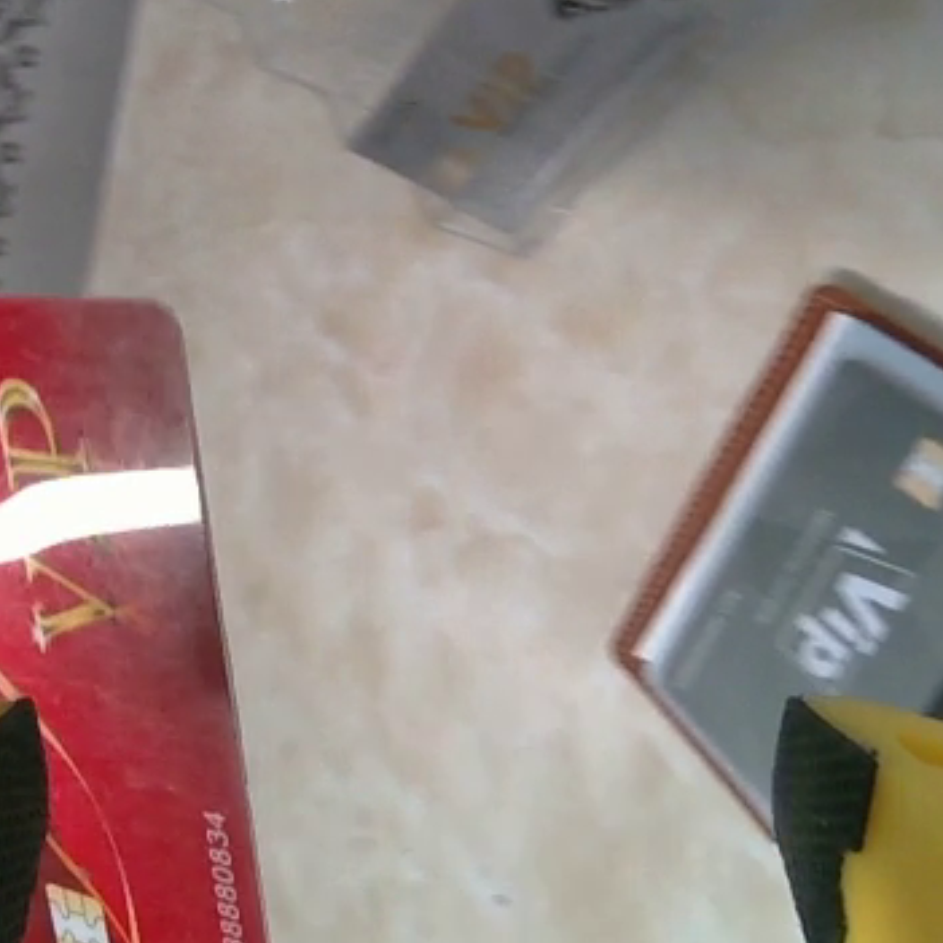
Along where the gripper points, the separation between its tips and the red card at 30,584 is 2 cm.
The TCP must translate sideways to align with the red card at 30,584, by 4 cm left.
